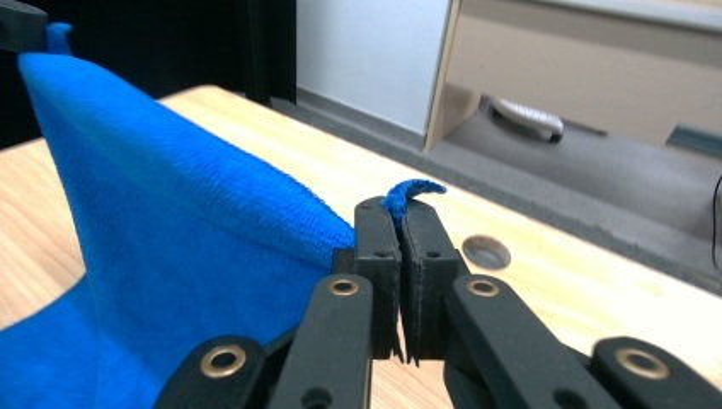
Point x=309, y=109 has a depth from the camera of 1907 mm.
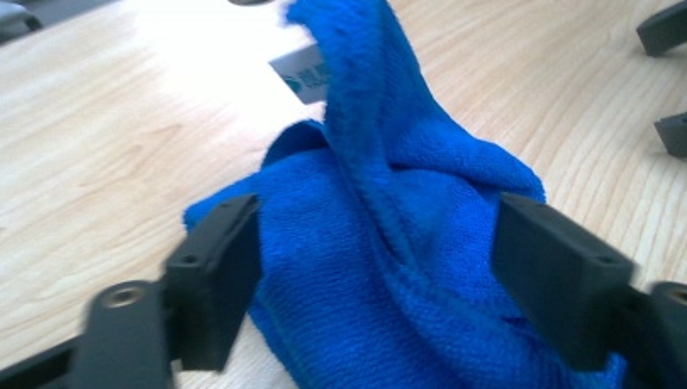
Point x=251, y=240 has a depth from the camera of 88 mm.
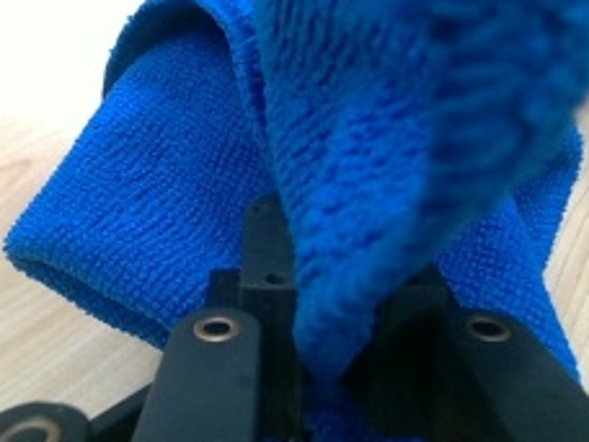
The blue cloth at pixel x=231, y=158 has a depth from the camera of 115 mm.
